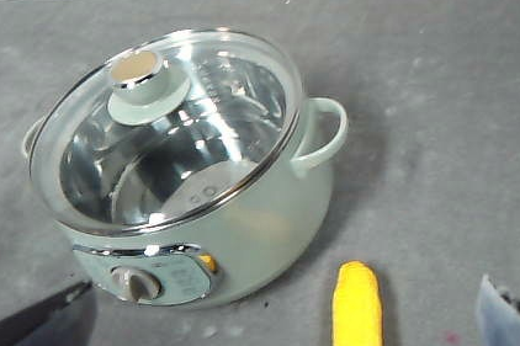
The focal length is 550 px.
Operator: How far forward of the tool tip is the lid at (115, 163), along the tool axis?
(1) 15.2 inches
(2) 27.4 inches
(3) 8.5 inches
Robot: (1)
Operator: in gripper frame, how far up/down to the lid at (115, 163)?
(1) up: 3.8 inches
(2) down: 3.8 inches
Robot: (2)
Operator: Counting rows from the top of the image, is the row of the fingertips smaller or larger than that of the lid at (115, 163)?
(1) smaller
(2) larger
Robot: (2)
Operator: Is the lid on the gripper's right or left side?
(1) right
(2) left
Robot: (2)
